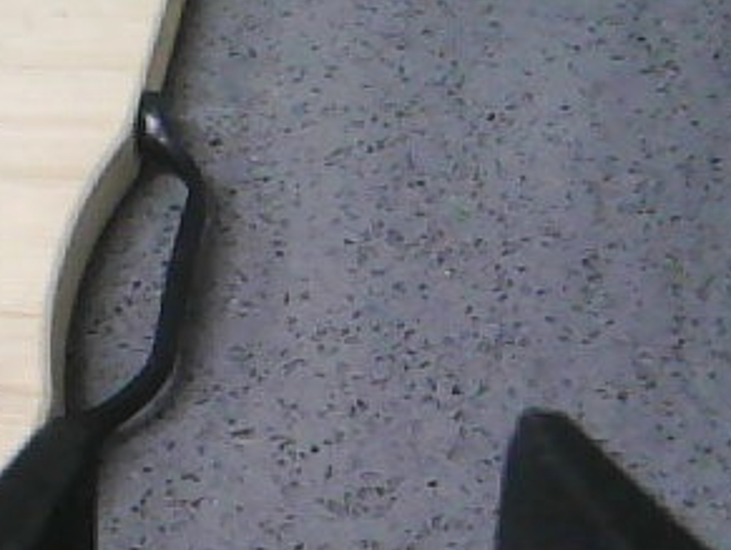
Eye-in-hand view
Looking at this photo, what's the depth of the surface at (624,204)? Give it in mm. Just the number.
296
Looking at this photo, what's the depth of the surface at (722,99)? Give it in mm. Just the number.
319
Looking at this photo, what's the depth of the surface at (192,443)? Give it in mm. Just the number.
256
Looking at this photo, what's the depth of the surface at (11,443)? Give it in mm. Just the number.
237
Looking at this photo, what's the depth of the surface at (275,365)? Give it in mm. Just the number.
268
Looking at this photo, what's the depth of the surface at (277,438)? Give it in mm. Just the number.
256
